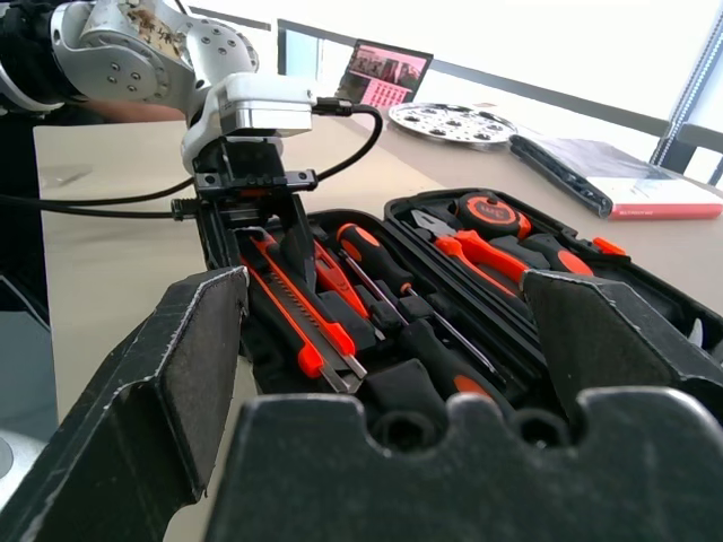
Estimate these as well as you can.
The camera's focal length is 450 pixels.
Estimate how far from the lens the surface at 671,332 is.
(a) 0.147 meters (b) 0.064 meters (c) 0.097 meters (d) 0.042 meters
(b) 0.064 meters
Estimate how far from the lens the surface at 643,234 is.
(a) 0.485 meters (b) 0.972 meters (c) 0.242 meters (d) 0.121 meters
(a) 0.485 meters
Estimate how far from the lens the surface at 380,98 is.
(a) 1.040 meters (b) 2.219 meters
(a) 1.040 meters
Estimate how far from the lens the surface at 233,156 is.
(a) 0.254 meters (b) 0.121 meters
(a) 0.254 meters
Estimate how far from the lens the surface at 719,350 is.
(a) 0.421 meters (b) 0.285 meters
(b) 0.285 meters
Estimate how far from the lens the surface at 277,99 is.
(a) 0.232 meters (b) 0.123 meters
(a) 0.232 meters
